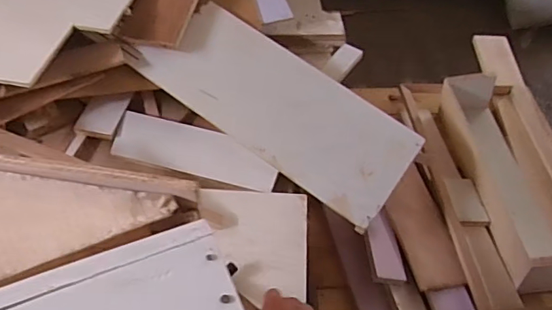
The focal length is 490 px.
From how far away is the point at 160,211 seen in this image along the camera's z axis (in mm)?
298

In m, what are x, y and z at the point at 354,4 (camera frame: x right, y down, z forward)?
(0.373, -0.717, 2.330)

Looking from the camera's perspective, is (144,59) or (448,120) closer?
(144,59)

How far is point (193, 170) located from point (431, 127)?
22.41 inches

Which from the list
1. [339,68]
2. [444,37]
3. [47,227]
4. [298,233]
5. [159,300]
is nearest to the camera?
[159,300]

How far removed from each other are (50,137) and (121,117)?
0.149 metres

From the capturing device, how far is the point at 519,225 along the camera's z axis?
1052 mm

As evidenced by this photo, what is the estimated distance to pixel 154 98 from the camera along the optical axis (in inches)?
39.14

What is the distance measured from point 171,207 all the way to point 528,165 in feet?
3.400

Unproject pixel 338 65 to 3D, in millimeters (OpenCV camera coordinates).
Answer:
(137, -195, 1067)

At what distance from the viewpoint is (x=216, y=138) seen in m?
0.926

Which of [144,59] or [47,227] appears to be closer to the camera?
[47,227]

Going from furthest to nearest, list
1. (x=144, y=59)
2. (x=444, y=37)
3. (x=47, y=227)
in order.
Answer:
(x=444, y=37) → (x=144, y=59) → (x=47, y=227)

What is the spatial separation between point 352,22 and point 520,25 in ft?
2.546

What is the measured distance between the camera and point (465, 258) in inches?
36.14

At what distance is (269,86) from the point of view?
964 mm

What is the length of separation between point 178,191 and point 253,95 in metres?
0.668

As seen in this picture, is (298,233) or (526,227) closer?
(298,233)

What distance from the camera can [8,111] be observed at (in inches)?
34.55

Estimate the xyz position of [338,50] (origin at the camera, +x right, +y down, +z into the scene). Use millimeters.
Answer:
(142, -239, 1112)

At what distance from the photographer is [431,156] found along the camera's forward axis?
107.1 centimetres

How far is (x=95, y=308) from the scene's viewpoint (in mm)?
255

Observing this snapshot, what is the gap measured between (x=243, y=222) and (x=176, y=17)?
1.496 ft
